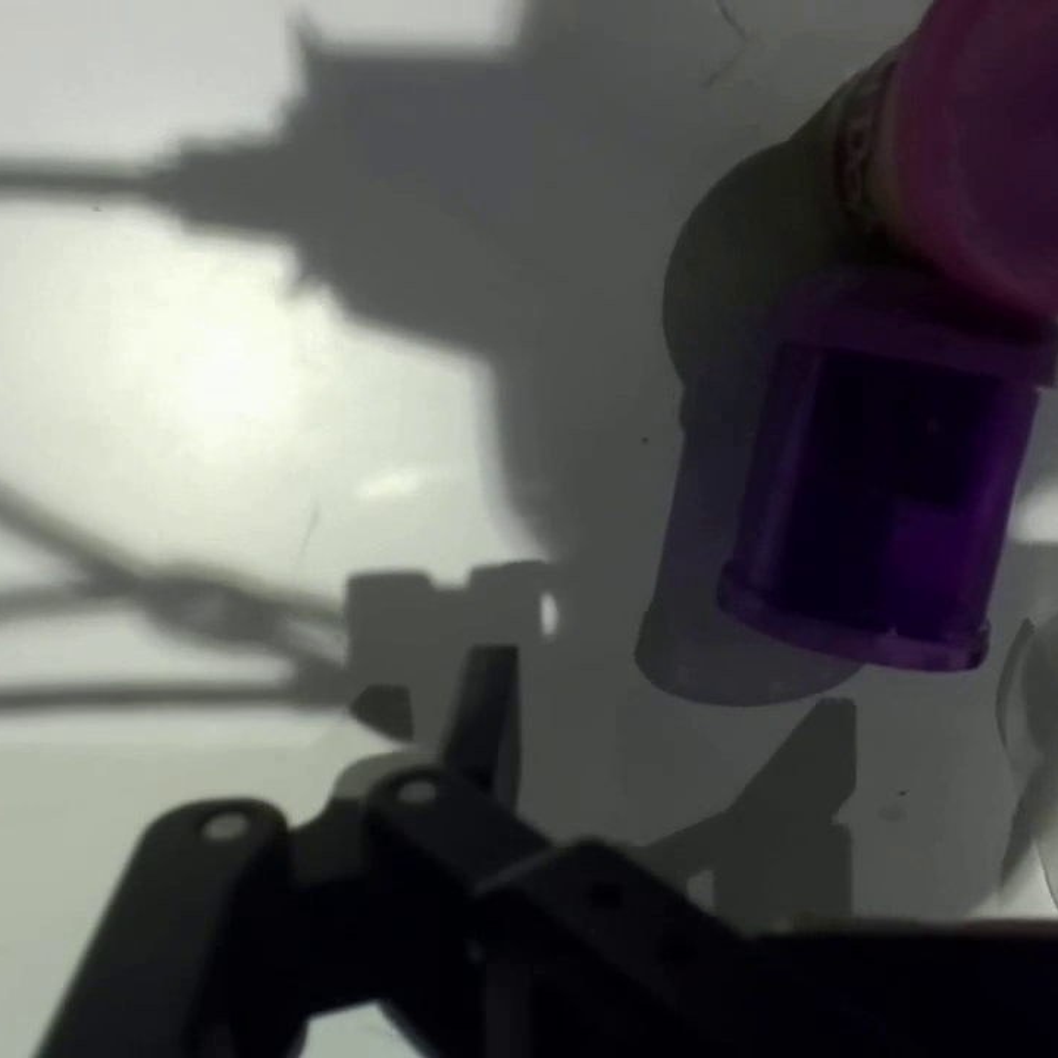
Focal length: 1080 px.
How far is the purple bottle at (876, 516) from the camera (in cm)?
16.1
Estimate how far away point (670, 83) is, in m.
0.185
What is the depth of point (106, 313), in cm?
17.9
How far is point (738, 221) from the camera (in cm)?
19.3
